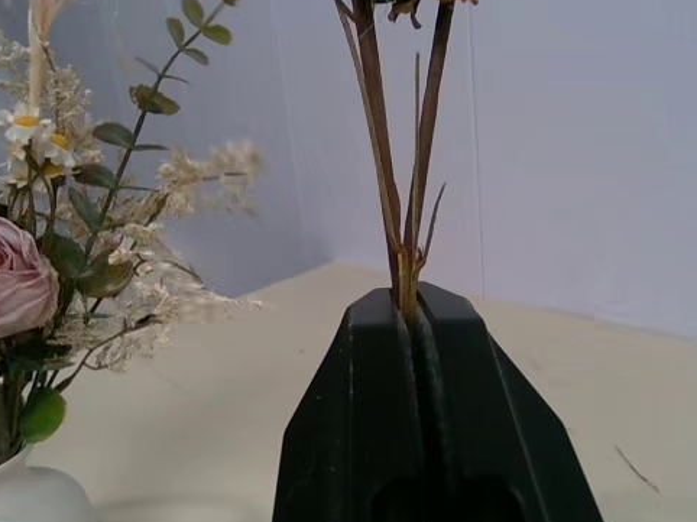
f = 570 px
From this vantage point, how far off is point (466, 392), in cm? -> 6.6 cm
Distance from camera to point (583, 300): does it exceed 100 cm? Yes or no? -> No
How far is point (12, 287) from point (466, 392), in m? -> 0.197 m
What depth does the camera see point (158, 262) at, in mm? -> 270 mm
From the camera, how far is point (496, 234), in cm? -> 72.5 cm
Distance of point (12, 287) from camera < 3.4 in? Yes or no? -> No
